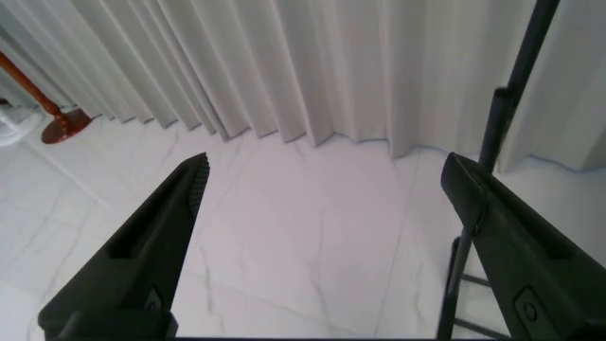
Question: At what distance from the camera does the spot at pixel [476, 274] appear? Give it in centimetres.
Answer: 94.7

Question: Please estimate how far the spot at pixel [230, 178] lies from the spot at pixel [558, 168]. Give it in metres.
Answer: 1.347

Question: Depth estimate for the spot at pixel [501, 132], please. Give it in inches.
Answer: 17.2

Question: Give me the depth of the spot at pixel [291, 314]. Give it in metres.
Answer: 0.998

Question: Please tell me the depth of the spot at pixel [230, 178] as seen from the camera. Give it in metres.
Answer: 1.487

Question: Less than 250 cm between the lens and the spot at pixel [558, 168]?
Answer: Yes

